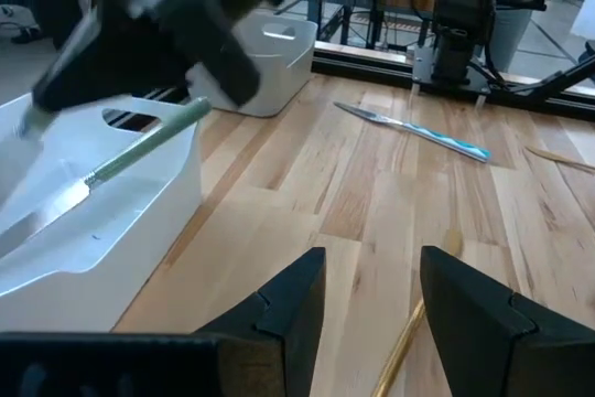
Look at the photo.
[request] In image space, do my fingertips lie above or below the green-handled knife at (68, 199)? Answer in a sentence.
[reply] In the 2D image, the fingertips are below the green-handled knife at (68, 199).
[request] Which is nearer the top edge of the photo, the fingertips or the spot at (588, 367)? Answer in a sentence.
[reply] The fingertips are nearer the top of the photo than the spot at (588, 367).
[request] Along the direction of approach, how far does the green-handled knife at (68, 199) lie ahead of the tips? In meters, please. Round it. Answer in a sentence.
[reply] Only counting the approach direction, the green-handled knife at (68, 199) is forward of the fingertip plane by 0.14 meters.
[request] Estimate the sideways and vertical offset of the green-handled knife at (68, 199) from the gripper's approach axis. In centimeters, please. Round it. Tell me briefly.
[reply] Shift 21 centimeters to the left and 3 centimeters down.
